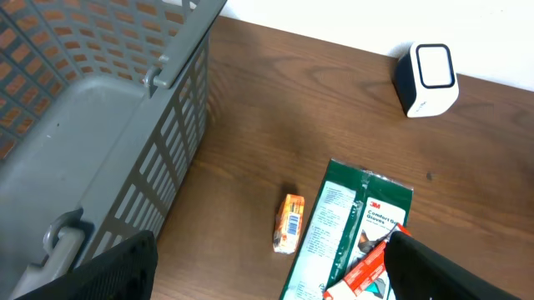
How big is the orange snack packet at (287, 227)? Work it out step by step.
True span ≈ 7.6 cm
Endpoints: (284, 252), (292, 195)
Apparent span = √((292 - 284)² + (252 - 195)²) = 58 px
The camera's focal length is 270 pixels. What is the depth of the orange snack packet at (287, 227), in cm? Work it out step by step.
Depth = focal length · true span / apparent span = 270 · 7.6 / 58 = 35.4 cm
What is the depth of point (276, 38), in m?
0.577
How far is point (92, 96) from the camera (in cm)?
43.6
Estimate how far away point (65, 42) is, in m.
0.383
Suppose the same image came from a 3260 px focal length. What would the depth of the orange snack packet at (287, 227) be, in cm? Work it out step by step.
Depth = focal length · true span / apparent span = 3260 · 7.6 / 58 = 427.2 cm
